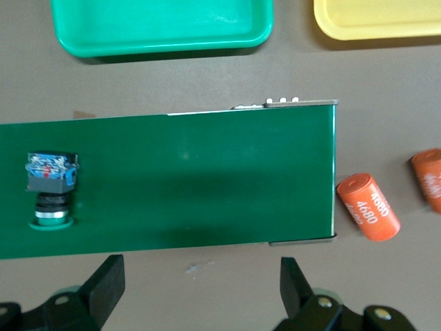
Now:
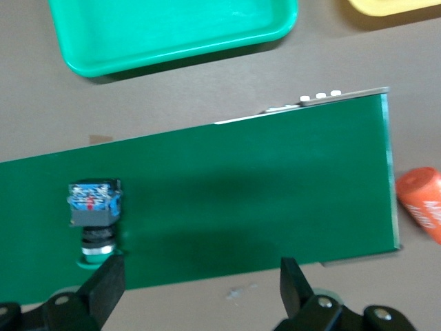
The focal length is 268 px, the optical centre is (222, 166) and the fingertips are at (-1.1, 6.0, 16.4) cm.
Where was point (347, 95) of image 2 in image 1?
[304, 102]
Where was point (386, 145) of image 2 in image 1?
[332, 149]
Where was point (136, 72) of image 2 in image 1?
[125, 58]
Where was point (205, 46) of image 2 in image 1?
[190, 43]
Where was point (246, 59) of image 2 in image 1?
[225, 60]
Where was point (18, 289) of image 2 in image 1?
out of view
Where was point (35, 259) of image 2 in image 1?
out of view
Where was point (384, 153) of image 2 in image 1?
[330, 157]
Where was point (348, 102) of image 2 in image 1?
[303, 108]
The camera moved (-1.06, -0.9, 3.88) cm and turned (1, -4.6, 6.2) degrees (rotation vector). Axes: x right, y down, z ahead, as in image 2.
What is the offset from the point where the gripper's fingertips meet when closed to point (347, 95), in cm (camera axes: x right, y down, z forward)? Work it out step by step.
In image 1: (304, 102)
Lens distortion: small
With the camera's turn undone = (304, 102) rotated by (-1, 4.6, -6.2) degrees = (320, 95)
Disparity in x = 320 - 347 = -27 px
Pixels from centre = 320 - 222 = 98 px
Depth = (focal length * move right - pixels from centre * move ahead) / disparity = (268 * (-1.06) - 98 * 3.88) / (-27) = (-284.08 - 380.24) / (-27) = -664.32 / (-27) = 24.6 cm
Right of the camera: about 11.6 cm
Down from the camera: about -6.6 cm
From the fingertips = (right, down, depth) - fingertips = (11.6, -6.6, 24.6) - (-1.1, 6.0, 16.4) = (12.7, -12.6, 8.2) cm
Between the fingers? no
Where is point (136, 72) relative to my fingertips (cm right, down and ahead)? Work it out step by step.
In image 1: (125, 58)
Lens distortion: small
With the camera's turn undone = (125, 58) rotated by (-1, 4.6, -6.2) degrees = (139, 76)
Disparity in y = 76 - 72 = 4 px, too small to triangulate
Estimated depth: about 30.8 cm
Right of the camera: about -9.9 cm
Down from the camera: about -11.0 cm
From the fingertips = (right, down, depth) - fingertips = (-9.9, -11.0, 30.8) - (-1.1, 6.0, 16.4) = (-8.8, -17.0, 14.4) cm
Between the fingers? no
